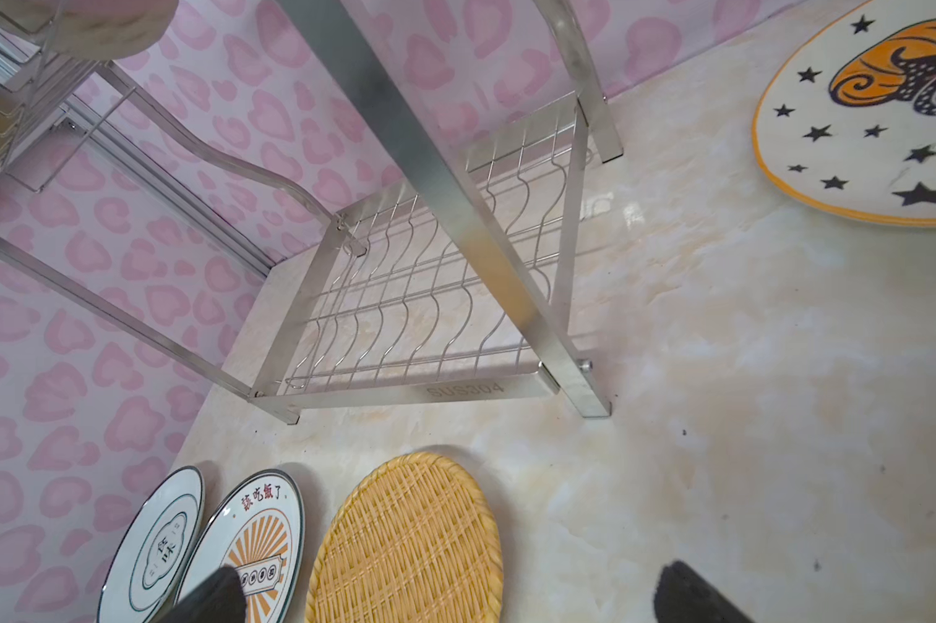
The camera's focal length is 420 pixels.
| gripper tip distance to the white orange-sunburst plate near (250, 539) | 43.5 centimetres |
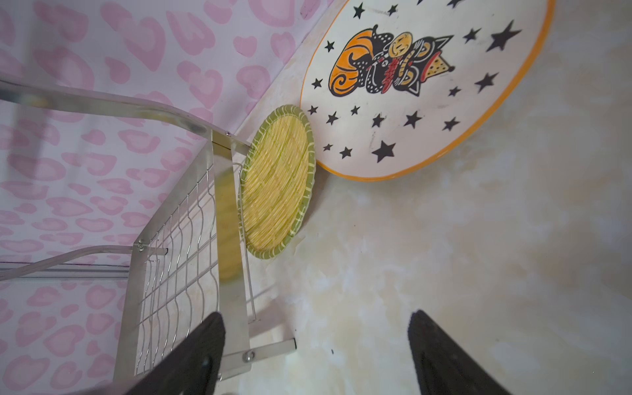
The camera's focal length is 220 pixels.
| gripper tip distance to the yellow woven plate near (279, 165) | 22.3 centimetres |
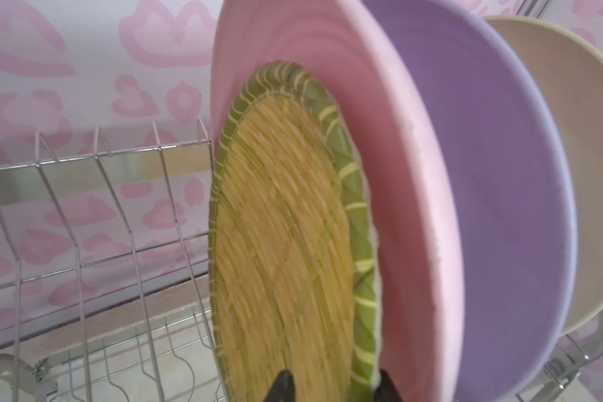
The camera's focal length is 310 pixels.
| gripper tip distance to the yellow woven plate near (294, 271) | 4.9 centimetres |
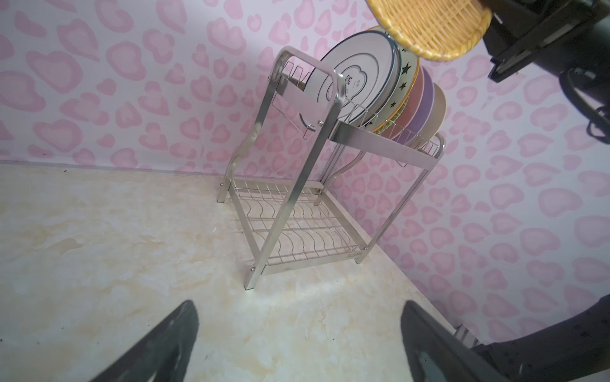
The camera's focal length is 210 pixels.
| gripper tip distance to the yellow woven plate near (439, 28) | 24.7 centimetres |
